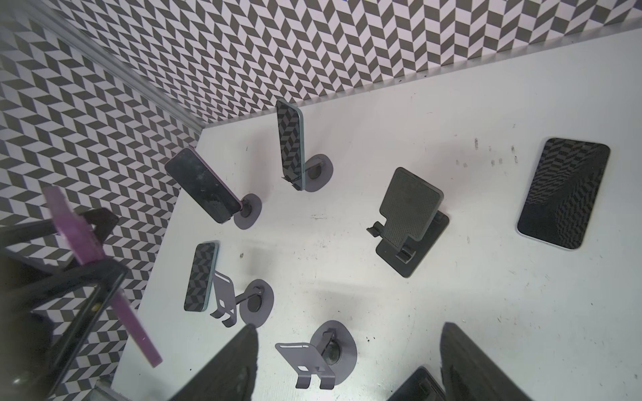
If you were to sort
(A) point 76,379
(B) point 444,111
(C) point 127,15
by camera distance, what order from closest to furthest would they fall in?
(B) point 444,111
(C) point 127,15
(A) point 76,379

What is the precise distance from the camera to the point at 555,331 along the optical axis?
27.1 centimetres

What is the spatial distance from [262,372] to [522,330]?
1.349ft

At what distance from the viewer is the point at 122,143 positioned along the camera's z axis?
0.605m

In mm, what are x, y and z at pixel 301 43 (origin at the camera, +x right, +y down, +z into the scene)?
(-67, -315, 460)

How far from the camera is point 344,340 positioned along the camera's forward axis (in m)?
0.364

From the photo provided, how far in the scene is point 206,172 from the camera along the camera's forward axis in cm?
44.7

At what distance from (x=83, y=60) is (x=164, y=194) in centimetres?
34.0

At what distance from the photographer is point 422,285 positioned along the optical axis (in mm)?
343

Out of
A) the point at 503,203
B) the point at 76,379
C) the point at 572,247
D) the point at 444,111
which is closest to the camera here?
the point at 572,247

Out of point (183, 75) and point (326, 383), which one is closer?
point (326, 383)

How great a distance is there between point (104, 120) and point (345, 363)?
0.780m

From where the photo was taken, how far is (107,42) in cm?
54.0

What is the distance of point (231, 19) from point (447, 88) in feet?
1.426

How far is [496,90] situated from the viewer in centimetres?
39.4

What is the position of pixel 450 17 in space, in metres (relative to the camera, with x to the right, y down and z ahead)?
(0.194, -0.298, 0.374)

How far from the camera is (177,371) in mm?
485

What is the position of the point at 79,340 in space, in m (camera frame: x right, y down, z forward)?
(-0.160, 0.078, 0.141)

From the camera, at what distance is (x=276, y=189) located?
0.528m

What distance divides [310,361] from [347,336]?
8.7cm

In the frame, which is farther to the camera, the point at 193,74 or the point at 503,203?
the point at 193,74

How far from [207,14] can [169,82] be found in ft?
0.941

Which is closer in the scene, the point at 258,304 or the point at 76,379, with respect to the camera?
the point at 258,304
